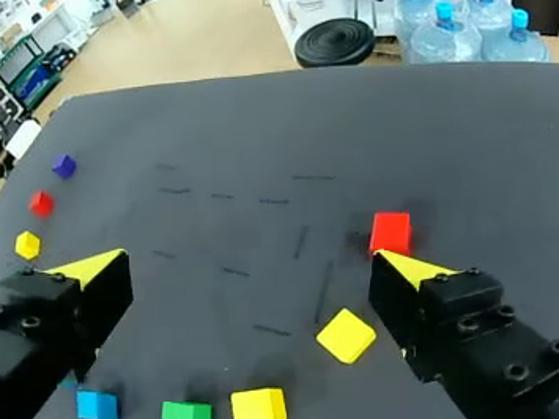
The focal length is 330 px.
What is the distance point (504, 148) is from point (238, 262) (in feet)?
0.940

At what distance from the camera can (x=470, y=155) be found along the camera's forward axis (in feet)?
0.940

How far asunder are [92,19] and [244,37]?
3.238 meters

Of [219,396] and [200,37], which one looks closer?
[219,396]

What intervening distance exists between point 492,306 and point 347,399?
196mm

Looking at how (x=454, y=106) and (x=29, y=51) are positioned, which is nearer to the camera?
(x=454, y=106)

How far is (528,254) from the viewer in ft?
0.725

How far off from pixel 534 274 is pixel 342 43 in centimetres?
108.6

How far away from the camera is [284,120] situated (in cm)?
40.1

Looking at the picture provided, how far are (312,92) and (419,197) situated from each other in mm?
207

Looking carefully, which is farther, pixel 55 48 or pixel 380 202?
pixel 55 48

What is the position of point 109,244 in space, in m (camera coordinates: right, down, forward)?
(-0.220, 0.055, 0.397)

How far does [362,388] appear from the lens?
22.6 centimetres

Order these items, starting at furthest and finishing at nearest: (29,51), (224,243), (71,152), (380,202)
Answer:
(29,51), (71,152), (224,243), (380,202)

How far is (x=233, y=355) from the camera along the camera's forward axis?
274 mm

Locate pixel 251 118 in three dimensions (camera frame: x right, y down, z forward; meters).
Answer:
(-0.037, -0.119, 0.427)

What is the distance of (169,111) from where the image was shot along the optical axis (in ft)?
1.665

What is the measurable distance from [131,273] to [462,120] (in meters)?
0.405

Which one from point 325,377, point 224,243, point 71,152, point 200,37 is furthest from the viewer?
point 200,37

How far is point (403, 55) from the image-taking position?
1095 millimetres

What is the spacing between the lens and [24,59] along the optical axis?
2958mm

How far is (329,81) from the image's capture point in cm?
40.9

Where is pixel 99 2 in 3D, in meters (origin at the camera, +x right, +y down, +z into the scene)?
(-2.485, -2.721, 3.412)
